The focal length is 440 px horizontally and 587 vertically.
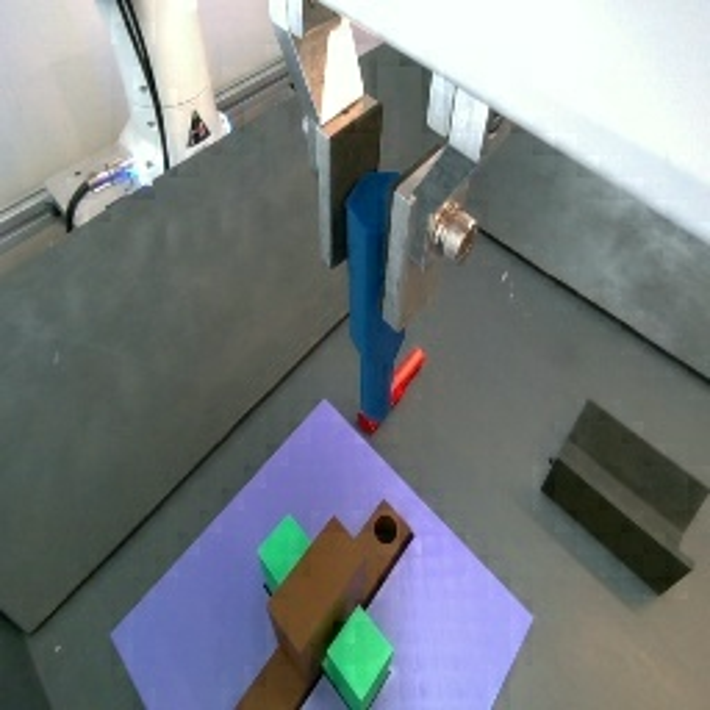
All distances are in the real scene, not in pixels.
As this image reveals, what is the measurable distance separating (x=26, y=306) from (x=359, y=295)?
0.354 m

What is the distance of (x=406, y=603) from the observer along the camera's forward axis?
33.7 centimetres

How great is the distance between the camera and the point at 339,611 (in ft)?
0.915

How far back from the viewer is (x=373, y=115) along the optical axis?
139 mm

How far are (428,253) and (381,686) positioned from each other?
0.269 meters

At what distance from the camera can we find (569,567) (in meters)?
0.405

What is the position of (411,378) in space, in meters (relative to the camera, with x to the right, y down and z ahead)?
(0.076, 0.018, 0.509)

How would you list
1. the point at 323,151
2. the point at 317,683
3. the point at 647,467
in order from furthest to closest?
the point at 647,467
the point at 317,683
the point at 323,151

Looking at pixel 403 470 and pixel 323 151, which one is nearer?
pixel 323 151

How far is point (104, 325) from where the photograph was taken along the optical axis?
15.90 inches

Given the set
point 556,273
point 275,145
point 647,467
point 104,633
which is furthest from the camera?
point 556,273

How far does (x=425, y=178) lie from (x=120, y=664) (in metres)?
0.401

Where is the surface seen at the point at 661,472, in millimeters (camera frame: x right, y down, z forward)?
(310, 85, 423)

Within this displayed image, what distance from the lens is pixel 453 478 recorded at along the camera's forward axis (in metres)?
0.451

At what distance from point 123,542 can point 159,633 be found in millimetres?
118

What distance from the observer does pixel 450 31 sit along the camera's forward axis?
0.238ft

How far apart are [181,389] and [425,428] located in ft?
0.857

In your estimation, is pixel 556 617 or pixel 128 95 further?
pixel 128 95

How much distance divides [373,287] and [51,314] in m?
0.356

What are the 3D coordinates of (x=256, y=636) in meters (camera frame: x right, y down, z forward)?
(-0.068, 0.157, 0.324)

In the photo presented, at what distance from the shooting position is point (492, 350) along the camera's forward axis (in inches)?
21.19

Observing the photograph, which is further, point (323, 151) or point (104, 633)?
point (104, 633)

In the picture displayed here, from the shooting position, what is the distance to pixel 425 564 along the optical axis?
0.353 metres
